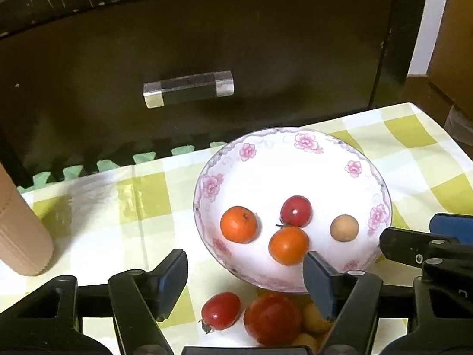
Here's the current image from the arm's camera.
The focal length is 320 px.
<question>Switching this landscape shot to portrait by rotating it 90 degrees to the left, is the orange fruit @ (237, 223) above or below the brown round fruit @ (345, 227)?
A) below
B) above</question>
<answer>A) below</answer>
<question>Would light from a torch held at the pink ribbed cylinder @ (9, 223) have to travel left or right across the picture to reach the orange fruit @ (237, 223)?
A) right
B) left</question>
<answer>A) right</answer>
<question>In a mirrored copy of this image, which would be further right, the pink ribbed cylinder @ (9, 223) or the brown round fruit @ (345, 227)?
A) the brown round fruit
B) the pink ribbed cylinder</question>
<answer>B) the pink ribbed cylinder</answer>
